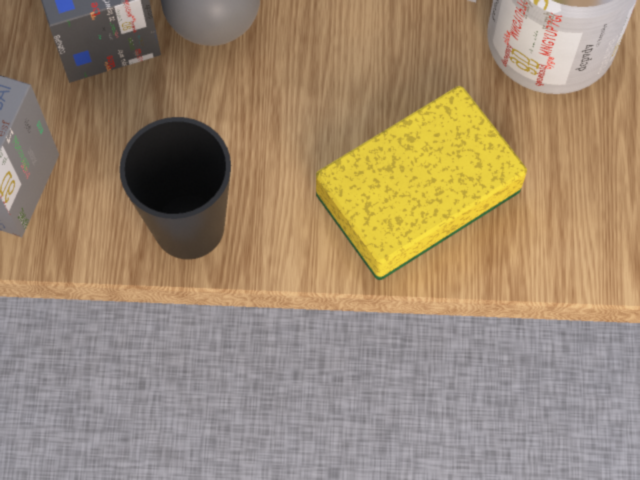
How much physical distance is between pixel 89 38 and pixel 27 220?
124 mm

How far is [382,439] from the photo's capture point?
157.3 cm

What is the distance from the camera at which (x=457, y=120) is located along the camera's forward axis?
0.927m

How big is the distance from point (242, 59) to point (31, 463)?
735mm

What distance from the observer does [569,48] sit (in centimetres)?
90.7

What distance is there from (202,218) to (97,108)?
6.29 inches

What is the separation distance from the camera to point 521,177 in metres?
0.916

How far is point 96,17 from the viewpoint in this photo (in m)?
0.912

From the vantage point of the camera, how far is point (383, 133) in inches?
36.36

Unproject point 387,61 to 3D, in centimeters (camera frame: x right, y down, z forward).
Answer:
(4.6, -12.1, 98.1)

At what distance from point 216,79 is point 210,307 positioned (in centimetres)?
68.0

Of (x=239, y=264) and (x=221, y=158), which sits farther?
(x=239, y=264)

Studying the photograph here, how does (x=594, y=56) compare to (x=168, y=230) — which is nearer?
(x=168, y=230)

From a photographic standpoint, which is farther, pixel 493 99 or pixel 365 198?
pixel 493 99

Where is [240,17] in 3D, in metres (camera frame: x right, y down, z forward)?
(-0.052, -0.145, 0.942)

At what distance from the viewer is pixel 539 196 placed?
944 mm

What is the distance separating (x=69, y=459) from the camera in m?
1.566
